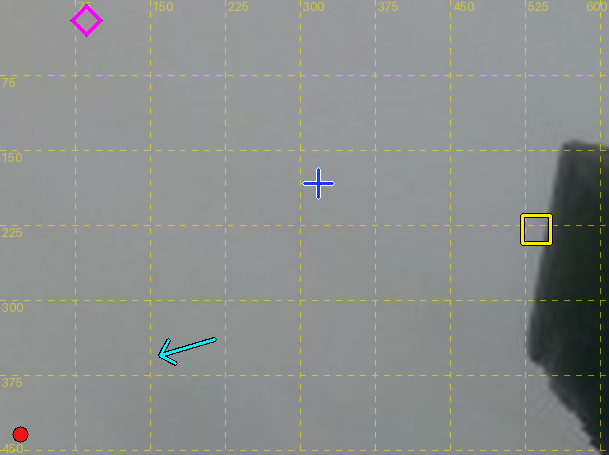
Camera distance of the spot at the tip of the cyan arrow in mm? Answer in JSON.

{"estimate_mm": 235}

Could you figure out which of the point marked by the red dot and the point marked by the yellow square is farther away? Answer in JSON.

{"estimate": "point marked by the yellow square"}

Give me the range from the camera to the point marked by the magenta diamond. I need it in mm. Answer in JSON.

{"estimate_mm": 307}

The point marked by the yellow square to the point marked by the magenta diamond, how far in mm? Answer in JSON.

{"estimate_mm": 143}

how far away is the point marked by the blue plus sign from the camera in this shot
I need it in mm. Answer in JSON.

{"estimate_mm": 274}

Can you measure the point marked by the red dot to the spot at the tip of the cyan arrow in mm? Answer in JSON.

{"estimate_mm": 37}

